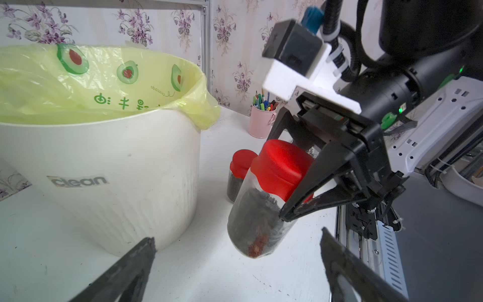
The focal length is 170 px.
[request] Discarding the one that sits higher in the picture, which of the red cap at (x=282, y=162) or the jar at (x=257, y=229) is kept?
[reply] the jar
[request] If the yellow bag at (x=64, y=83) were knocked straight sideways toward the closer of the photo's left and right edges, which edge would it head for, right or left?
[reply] left
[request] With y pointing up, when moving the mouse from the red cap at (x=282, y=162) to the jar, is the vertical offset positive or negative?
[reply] negative
